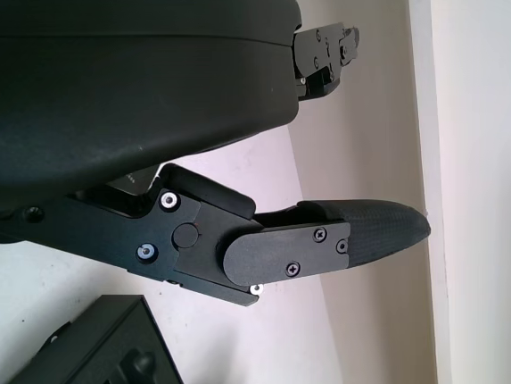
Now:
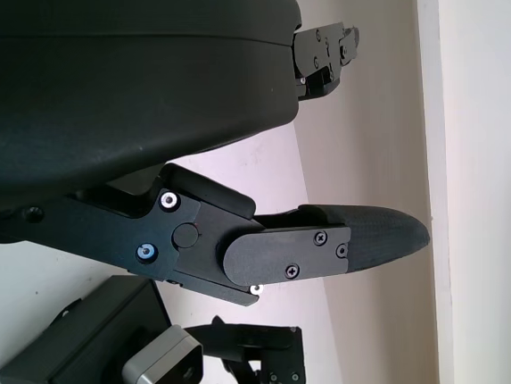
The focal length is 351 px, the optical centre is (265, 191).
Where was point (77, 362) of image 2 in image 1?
out of view
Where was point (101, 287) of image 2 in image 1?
[91, 307]
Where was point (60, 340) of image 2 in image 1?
[48, 370]
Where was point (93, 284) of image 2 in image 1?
[82, 305]
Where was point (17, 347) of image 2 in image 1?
[3, 379]
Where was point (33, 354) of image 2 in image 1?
out of view
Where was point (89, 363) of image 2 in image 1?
out of view
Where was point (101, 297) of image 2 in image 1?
[91, 320]
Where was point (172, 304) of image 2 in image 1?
[166, 317]
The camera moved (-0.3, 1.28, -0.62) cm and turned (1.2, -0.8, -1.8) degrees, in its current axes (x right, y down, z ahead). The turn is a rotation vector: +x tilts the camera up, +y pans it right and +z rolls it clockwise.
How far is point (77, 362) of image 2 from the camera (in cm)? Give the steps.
In image 1: out of view, so can't triangulate
Depth: about 17.0 cm
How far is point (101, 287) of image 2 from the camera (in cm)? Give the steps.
In image 1: (91, 307)
Lens distortion: small
Without the rotation = (91, 307) rotated by (-1.2, 0.8, 1.8) degrees = (92, 309)
Parallax in y = 309 - 287 = 22 px
Pixels from centre = 309 - 191 = 118 px
Depth = (focal length * move down - pixels from centre * move ahead) / parallax = (351 * 1.28 - 118 * (-0.62)) / 22 = (449.28 - (-73.16)) / 22 = 522.44 / 22 = 23.7 cm
